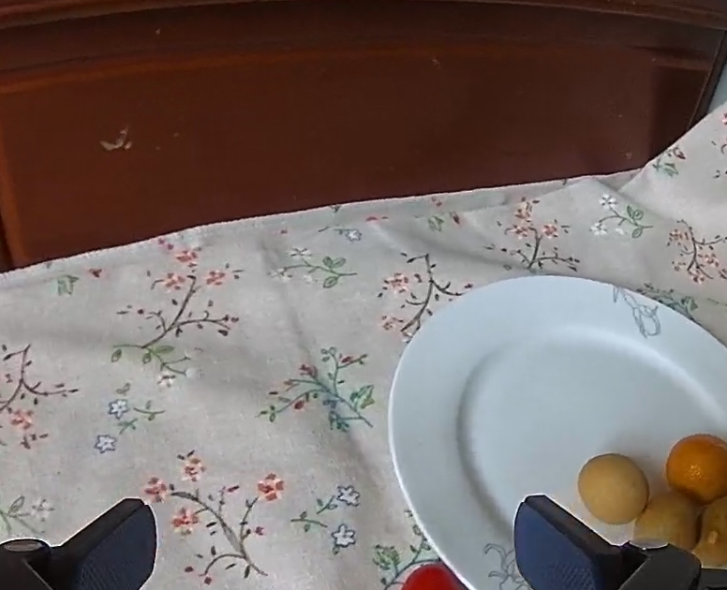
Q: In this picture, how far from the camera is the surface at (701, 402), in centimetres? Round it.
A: The camera is 33 centimetres from the surface at (701, 402).
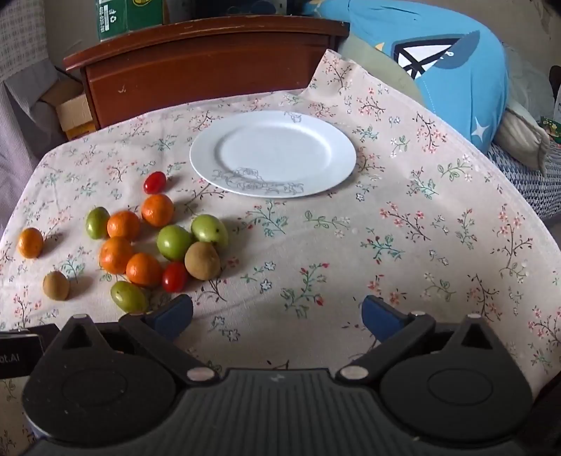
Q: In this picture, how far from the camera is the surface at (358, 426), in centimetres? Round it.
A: The camera is 4 centimetres from the surface at (358, 426).
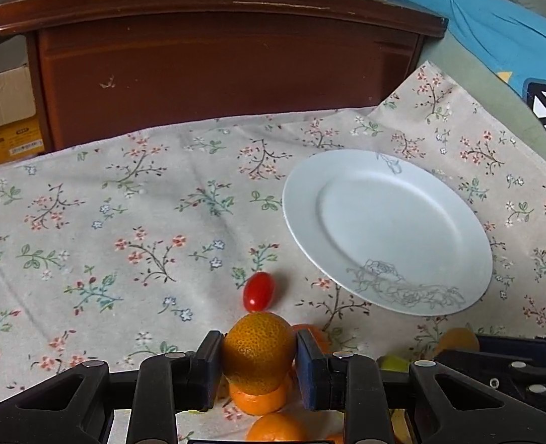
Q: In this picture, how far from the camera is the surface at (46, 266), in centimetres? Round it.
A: The camera is 24 centimetres from the surface at (46, 266).
